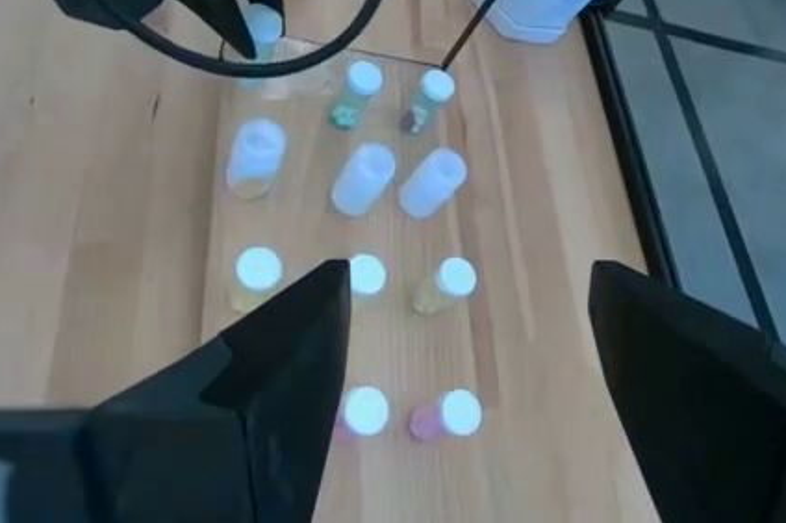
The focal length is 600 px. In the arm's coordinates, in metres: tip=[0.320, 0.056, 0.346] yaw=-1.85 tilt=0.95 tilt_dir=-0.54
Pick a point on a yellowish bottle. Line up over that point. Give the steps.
Yellowish bottle: pixel (449, 286)
Where the gripper would land: (242, 478)
Offset right in the image ≈ 0.108 m
Offset up in the image ≈ 0.112 m
Image right, in the arm's axes = (cos(yaw), sin(yaw)) = (cos(-1.85), sin(-1.85)) = (-0.276, -0.961)
Image up, in the arm's axes = (-sin(yaw), cos(yaw)) = (0.961, -0.276)
Move = offset right × image right + offset up × image up = 0.108 × (-0.276, -0.961) + 0.112 × (0.961, -0.276) = (0.078, -0.135) m
Goal = tip + move = (0.320, 0.056) + (0.078, -0.135) = (0.398, -0.079) m
Distance to move = √(0.078² + (-0.135)²) = 0.156 m
Lined up already (within 0.02 m)? 0.156 ≥ 0.02, so no
